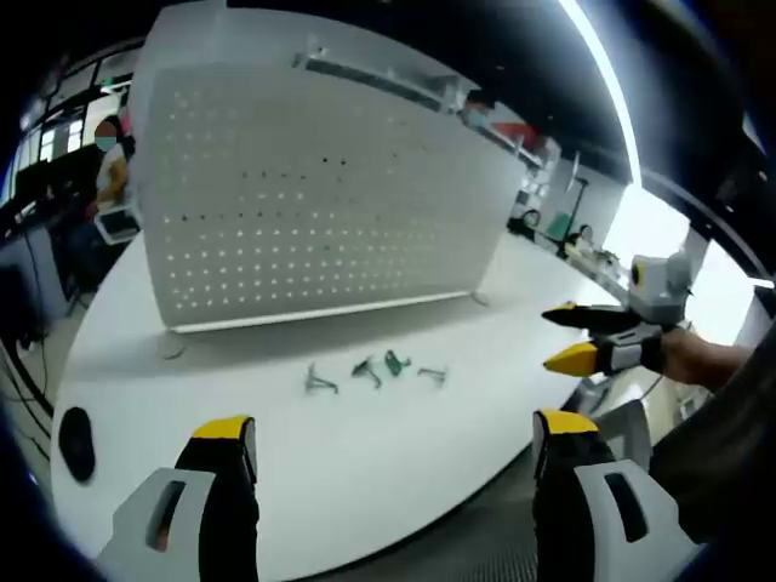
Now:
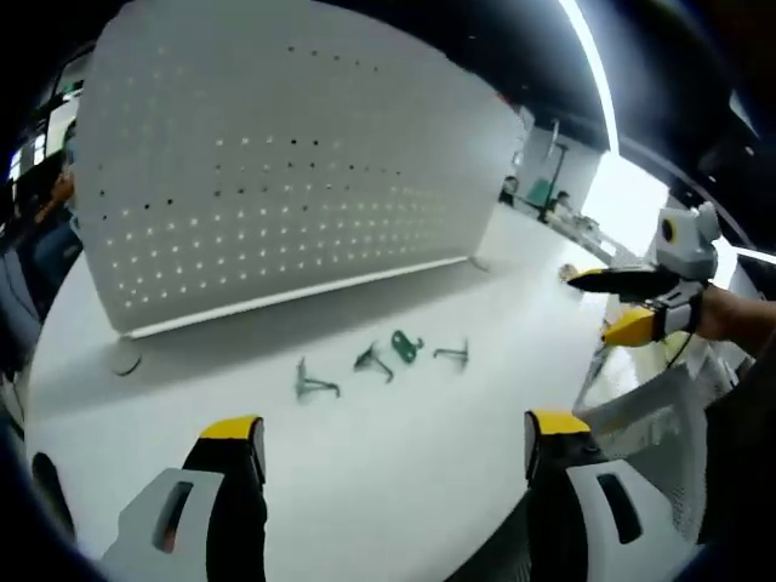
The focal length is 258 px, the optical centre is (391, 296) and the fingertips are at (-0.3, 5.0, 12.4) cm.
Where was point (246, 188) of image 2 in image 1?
[279, 214]
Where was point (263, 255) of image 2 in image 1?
[290, 280]
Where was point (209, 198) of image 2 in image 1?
[246, 222]
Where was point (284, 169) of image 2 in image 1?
[311, 204]
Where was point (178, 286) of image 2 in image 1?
[222, 297]
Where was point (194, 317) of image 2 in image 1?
[231, 322]
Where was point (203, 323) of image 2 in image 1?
[237, 328]
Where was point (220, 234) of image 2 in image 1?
[257, 259]
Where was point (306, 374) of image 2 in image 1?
[315, 374]
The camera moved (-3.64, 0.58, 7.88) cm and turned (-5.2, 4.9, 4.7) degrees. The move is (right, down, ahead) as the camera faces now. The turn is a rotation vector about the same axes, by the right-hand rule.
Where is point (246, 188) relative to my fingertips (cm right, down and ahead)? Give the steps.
Same point in image 1: (279, 214)
Lens distortion: too large to triangulate
Depth by eye ≈ 21.5 cm
Right of the camera ≈ -14.6 cm
Down from the camera ≈ -10.9 cm
Offset = (right, down, depth) − fingertips = (-14.6, -10.9, 21.5) − (-0.3, 5.0, 12.4) = (-14.3, -15.9, 9.1) cm
Is that point where the fingertips would close? no
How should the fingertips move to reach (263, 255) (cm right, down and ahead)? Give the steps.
Same point in image 1: (290, 280)
Lens distortion: too large to triangulate
Depth by eye ≈ 27.4 cm
Right of the camera ≈ -15.0 cm
Down from the camera ≈ -4.8 cm
Offset = (right, down, depth) − fingertips = (-15.0, -4.8, 27.4) − (-0.3, 5.0, 12.4) = (-14.7, -9.8, 15.0) cm
Is that point where the fingertips would close? no
